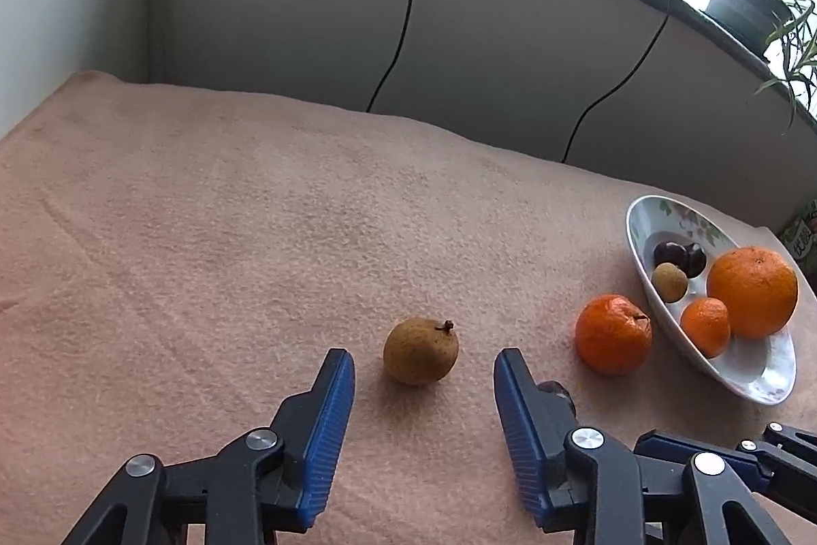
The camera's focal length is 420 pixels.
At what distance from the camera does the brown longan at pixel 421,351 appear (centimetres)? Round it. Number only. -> 15
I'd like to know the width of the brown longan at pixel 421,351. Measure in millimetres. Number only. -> 29
